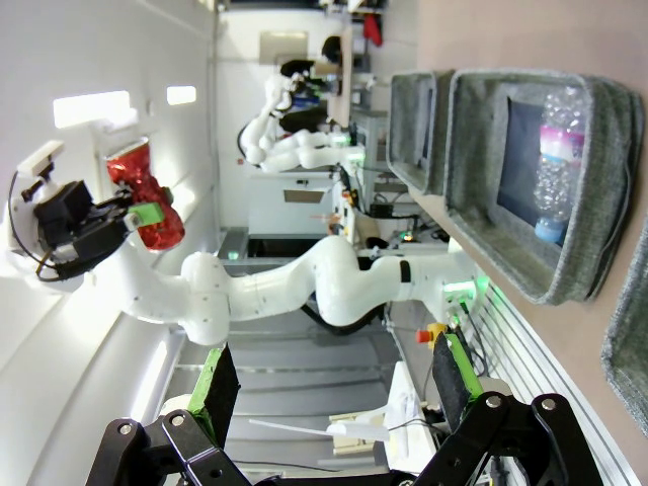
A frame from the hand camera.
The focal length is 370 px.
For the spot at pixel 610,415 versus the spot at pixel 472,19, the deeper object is the spot at pixel 472,19.
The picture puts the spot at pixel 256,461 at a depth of 2.76 m.
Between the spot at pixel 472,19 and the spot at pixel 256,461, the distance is 3.22 m.
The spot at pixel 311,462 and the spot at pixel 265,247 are 3.46 m apart.
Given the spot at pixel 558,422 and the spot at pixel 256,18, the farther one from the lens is the spot at pixel 256,18.
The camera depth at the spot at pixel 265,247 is 5.63 m.
